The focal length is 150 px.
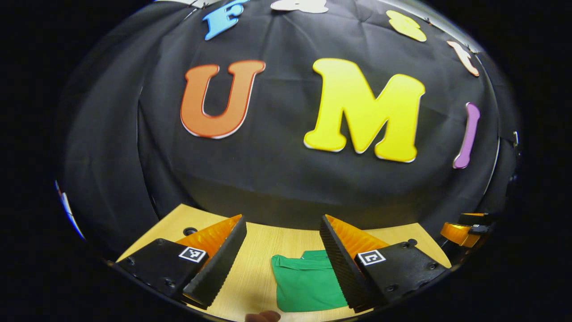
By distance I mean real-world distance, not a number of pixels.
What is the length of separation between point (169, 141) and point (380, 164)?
0.602m

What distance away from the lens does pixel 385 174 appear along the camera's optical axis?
1.082ft

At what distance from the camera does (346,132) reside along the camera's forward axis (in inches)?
11.89

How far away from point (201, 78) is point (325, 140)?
380mm

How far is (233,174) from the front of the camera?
13.39 inches

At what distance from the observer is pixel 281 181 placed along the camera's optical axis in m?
0.340

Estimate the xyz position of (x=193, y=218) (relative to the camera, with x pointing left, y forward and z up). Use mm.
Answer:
(327, 401, -222)

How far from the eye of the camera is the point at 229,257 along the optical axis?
7.8 cm

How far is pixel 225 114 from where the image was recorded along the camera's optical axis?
303 millimetres

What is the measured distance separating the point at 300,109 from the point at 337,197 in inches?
10.35

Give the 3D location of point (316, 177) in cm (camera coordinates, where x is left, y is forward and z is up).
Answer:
(-7.6, 33.2, -3.9)

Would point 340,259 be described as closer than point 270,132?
Yes

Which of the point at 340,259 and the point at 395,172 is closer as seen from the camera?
the point at 340,259

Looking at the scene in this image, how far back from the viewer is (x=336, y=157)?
0.316 meters

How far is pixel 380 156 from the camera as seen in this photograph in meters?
0.313

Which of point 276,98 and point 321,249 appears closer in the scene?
point 276,98

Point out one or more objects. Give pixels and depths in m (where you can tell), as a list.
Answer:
- light wooden table (263, 250): 0.342 m
- black cloth wall (277, 179): 0.339 m
- green shirt (306, 284)

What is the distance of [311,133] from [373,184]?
239 mm
